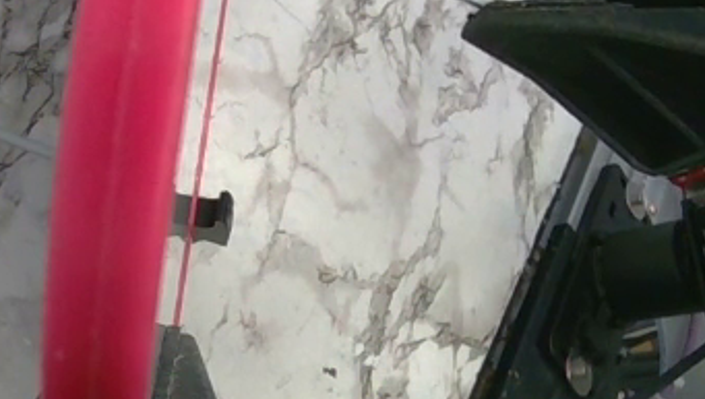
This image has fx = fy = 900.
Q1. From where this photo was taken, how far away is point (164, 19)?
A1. around 2.4 inches

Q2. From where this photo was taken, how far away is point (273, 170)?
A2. around 17.1 inches

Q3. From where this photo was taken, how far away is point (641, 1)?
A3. around 11.4 inches

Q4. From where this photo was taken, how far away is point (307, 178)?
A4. around 17.8 inches

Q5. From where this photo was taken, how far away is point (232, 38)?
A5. around 17.1 inches

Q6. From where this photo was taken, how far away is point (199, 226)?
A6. around 14.2 inches

